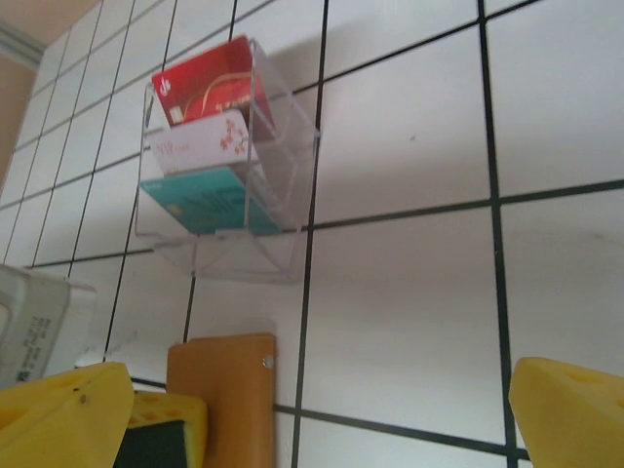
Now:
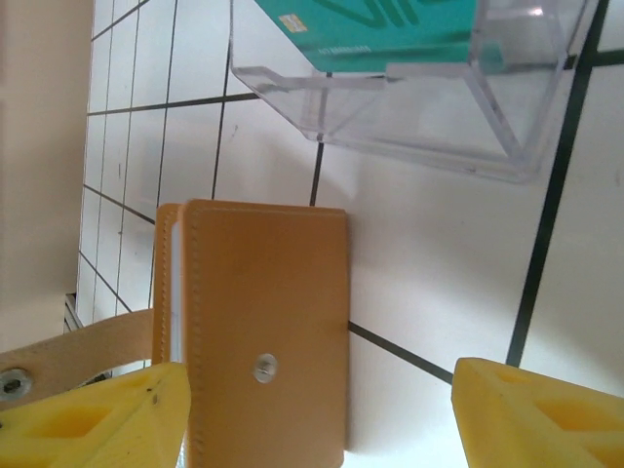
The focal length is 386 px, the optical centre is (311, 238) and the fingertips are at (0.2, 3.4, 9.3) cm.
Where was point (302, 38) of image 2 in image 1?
[180, 217]
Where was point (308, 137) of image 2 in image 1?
[186, 274]
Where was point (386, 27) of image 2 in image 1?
[221, 212]
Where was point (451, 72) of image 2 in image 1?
[241, 234]
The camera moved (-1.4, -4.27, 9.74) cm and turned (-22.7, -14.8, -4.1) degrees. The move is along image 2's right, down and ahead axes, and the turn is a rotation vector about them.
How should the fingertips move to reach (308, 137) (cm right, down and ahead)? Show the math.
Same point in image 1: (186, 274)
Lens distortion: small
Corrected for the turn = (186, 274) rotated by (22.7, 14.8, 4.1) degrees = (291, 113)
Parallax in y = 113 − 137 = -24 px
Pixels from centre = 113 − 238 = -125 px
Depth = (focal length × move down − pixels from centre × move ahead) / parallax = (386 × (-4.27) − (-125) × 9.74) / (-24) = (-1648.22 − (-1217.5)) / (-24) = -430.72 / (-24) = 17.9 cm
Right of the camera = (x − centre x) × depth / focal length = (308 − 311) × 17.9 / 386 = -0.1 cm
Down from the camera = (y − centre y) × depth / focal length = (137 − 238) × 17.9 / 386 = -4.7 cm
Offset = (right, down, depth) − fingertips = (-0.1, -4.7, 17.9) − (0.2, 3.4, 9.3) = (-0.3, -8.1, 8.6) cm
Between the fingers? no
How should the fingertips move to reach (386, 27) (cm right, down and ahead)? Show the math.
Same point in image 1: (221, 212)
Lens distortion: small
Corrected for the turn = (221, 212) rotated by (22.7, 14.8, 4.1) degrees = (327, 44)
Parallax in x = 327 − 386 = -59 px
Pixels from centre = 327 − 311 = 16 px
Depth = (focal length × move right − pixels from centre × move ahead) / parallax = (386 × (-1.4) − 16 × 9.74) / (-59) = (-540.4 − 155.84) / (-59) = -696.24 / (-59) = 11.8 cm
Right of the camera = (x − centre x) × depth / focal length = (386 − 311) × 11.8 / 386 = 2.3 cm
Down from the camera = (y − centre y) × depth / focal length = (27 − 238) × 11.8 / 386 = -6.5 cm
Offset = (right, down, depth) − fingertips = (2.3, -6.5, 11.8) − (0.2, 3.4, 9.3) = (2.1, -9.9, 2.5) cm
Between the fingers? no
